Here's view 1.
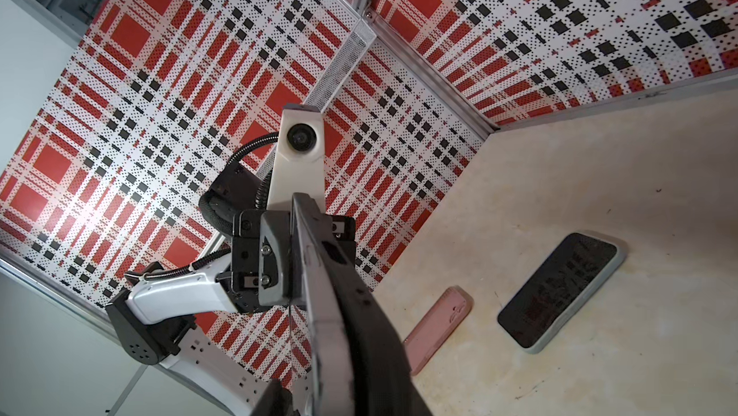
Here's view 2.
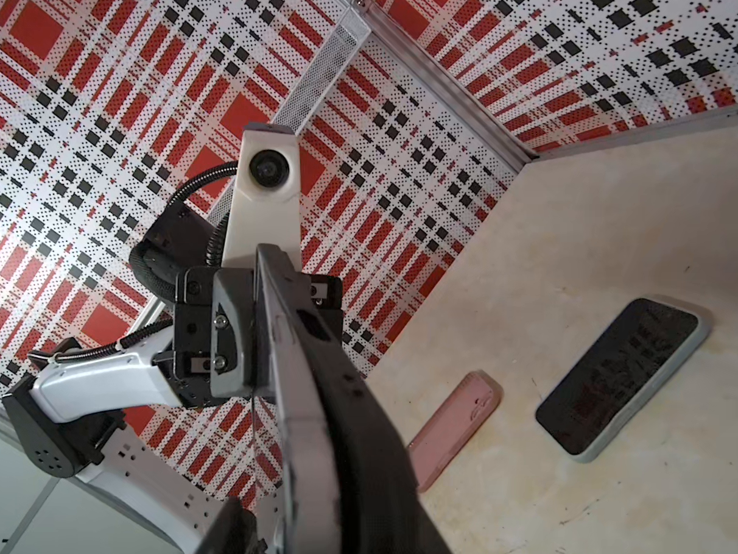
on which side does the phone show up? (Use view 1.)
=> Right.
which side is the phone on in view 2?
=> Right.
